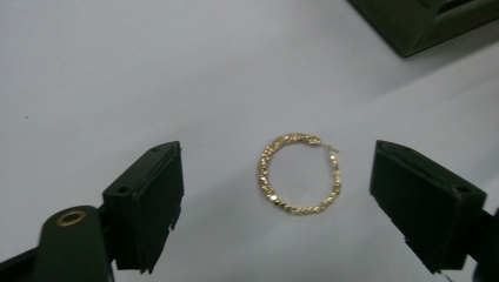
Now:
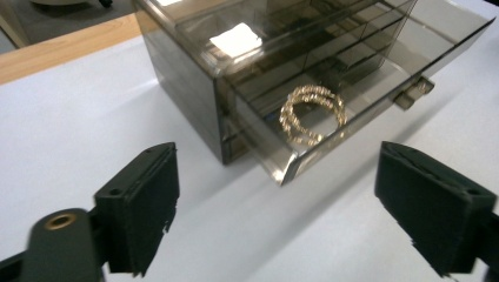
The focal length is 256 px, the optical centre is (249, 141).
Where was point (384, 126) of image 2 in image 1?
out of view
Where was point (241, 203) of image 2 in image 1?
[429, 109]
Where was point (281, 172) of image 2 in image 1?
out of view
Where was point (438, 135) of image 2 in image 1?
out of view
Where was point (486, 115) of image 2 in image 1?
out of view
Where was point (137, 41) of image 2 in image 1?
out of view
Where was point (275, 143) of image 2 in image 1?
moved
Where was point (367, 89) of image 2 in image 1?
out of view
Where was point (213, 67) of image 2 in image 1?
out of view
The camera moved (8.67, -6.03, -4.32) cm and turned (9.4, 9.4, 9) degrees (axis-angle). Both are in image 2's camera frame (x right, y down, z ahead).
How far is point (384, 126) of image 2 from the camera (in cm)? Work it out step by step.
Match in image 1: out of view, so can't triangulate
Depth ≈ 26.6 cm
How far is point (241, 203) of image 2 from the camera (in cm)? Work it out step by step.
Match in image 1: (429, 109)
Lens distortion: small
With the camera's turn undone = (429, 109) rotated by (-9.4, -9.4, -9) degrees = (367, 130)
Parallax in x = 367 − 241 = 126 px
Pixels from centre = 367 − 249 = 118 px
Depth = (focal length × move right − pixels from centre × move ahead) ÷ parallax = (256 × 8.67 − 118 × (-4.32)) ÷ 126 = (2219.52 − (-509.76)) ÷ 126 = 2729.28 ÷ 126 = 21.7 cm
